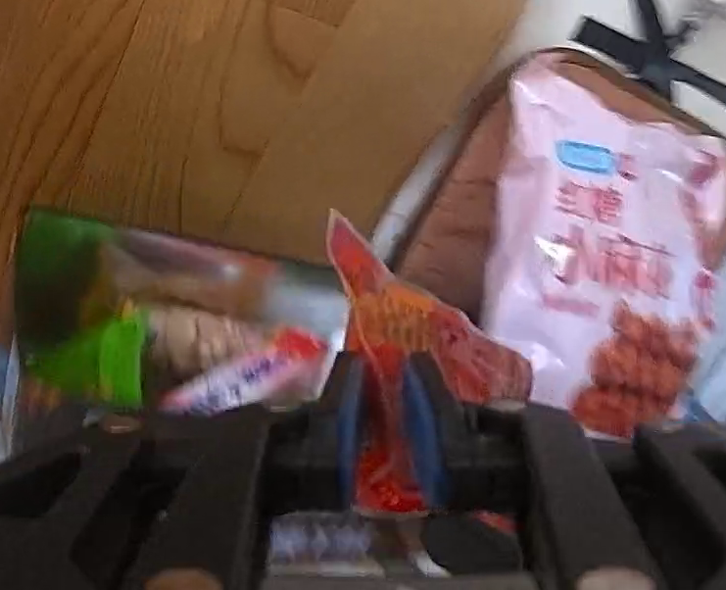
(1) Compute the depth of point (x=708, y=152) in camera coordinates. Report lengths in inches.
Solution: 18.7 inches
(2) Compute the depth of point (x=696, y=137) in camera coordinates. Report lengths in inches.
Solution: 18.6 inches
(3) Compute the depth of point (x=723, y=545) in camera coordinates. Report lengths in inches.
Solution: 2.6 inches
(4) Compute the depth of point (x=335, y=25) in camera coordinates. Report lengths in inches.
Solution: 12.4 inches
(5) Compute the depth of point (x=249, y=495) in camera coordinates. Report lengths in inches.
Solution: 3.1 inches
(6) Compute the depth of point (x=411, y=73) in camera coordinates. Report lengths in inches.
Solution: 13.7 inches
